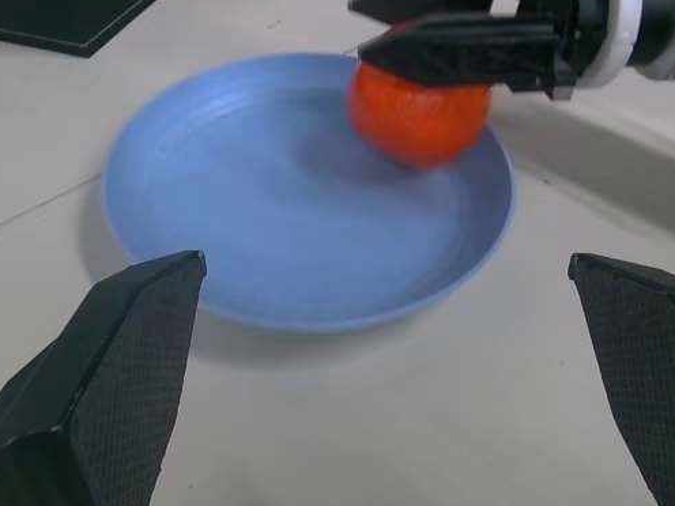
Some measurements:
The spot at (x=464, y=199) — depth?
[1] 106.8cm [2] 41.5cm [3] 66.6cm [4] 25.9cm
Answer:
4
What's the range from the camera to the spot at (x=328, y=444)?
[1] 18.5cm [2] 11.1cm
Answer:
1
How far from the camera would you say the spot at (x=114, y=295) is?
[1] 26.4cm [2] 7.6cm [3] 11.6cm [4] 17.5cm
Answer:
2
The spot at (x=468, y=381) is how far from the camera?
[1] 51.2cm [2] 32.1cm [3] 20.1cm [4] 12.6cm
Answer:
3
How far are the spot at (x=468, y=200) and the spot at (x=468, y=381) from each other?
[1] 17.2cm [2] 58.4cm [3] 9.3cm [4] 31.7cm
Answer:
3
